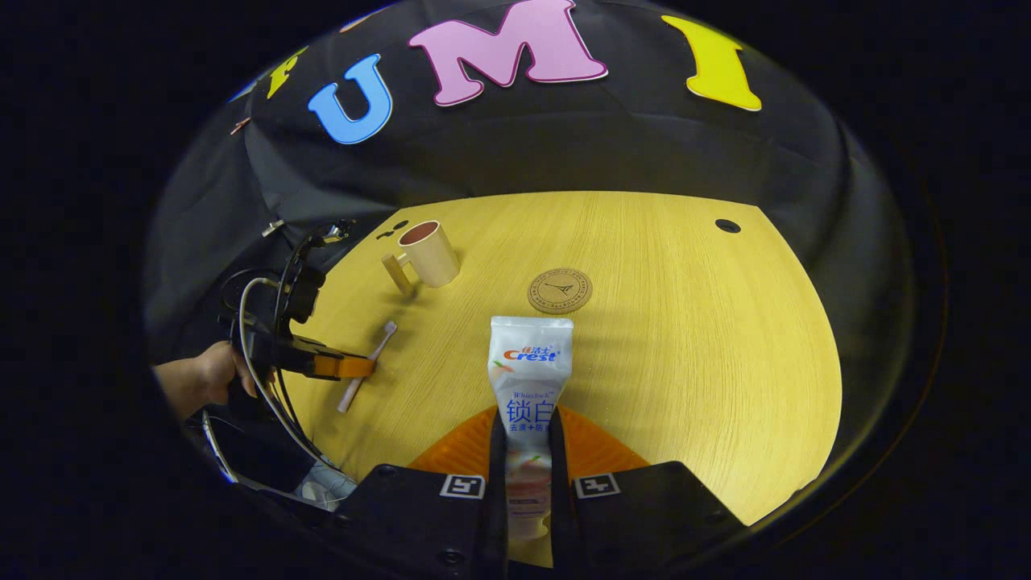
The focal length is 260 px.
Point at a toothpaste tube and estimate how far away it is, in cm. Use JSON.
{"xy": [532, 341], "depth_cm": 13.2}
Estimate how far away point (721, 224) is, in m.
0.38
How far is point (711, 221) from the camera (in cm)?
39.3
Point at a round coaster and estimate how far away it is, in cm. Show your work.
Location: (560, 288)
Edges: (527, 291), (591, 291)
Span in the image = 591 - 527 = 64 px
Real span ≈ 9.0 cm
Depth = focal length × real span / span in the image = 260 × 9.0 / 64 = 36.6 cm
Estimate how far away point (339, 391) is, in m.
0.30
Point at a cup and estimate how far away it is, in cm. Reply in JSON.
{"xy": [428, 252], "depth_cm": 37.8}
